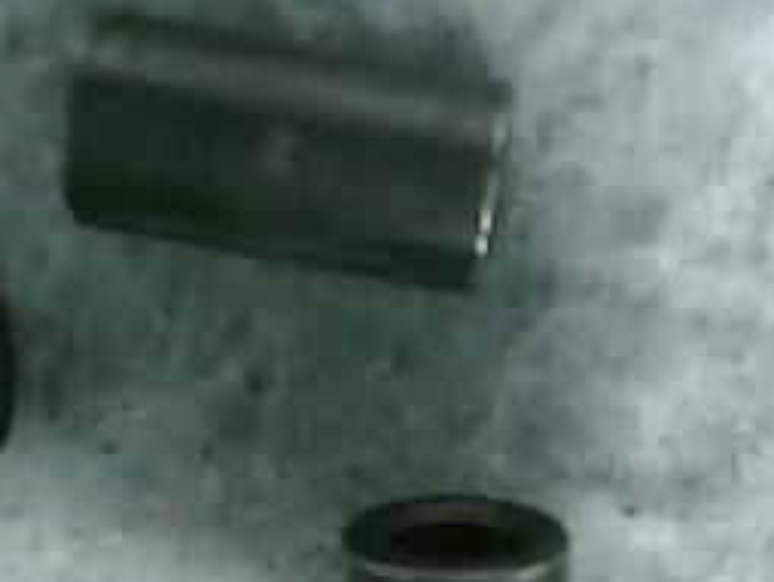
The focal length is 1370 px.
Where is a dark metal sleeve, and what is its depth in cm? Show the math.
Pixel: (214, 138)
Edge pixels: (70, 113), (499, 189)
Span in the image = √((499 - 70)² + (189 - 113)²) = 436 px
True span ≈ 3.4 cm
Depth = focal length × true span / span in the image = 1370 × 3.4 / 436 = 10.7 cm
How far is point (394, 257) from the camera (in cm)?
11.1
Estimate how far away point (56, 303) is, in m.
0.125
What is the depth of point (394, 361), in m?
0.126
